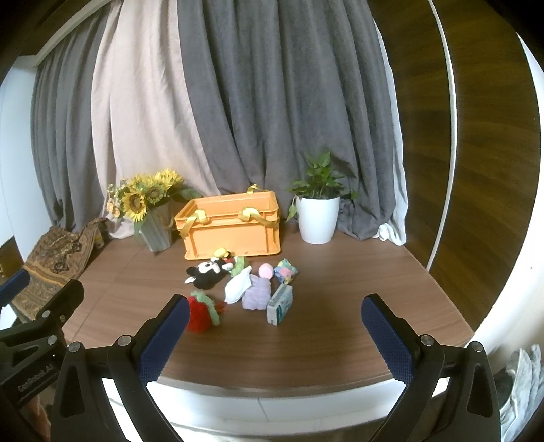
What's the camera's distance to the spot at pixel (x=233, y=378)? Answer in a sentence.
=> The spot at pixel (x=233, y=378) appears at a camera distance of 11.0 in.
Depth reading at the orange crate at pixel (x=231, y=225)? Answer in a sentence.
=> Relative to the camera, the orange crate at pixel (x=231, y=225) sits at a depth of 22.0 in.
Quick one: depth of the white potted plant at pixel (x=318, y=211)? Answer in a sentence.
=> The white potted plant at pixel (x=318, y=211) sits 23.3 in from the camera.
Give the depth of the patterned pouch at pixel (x=286, y=270) relative to the camera. Answer in a sentence.
=> The distance between the camera and the patterned pouch at pixel (x=286, y=270) comes out to 19.1 in.
Depth of the tissue pack at pixel (x=279, y=303) from the viewer? Answer in a sentence.
=> The tissue pack at pixel (x=279, y=303) sits 14.5 in from the camera.
For this image, determine the depth of the spot at pixel (x=306, y=57). Answer in a sentence.
=> The spot at pixel (x=306, y=57) lies at roughly 19.3 in from the camera.
Range to the pink ball at pixel (x=266, y=271)? Answer in a sentence.
=> In camera coordinates, the pink ball at pixel (x=266, y=271) has a depth of 19.7 in.
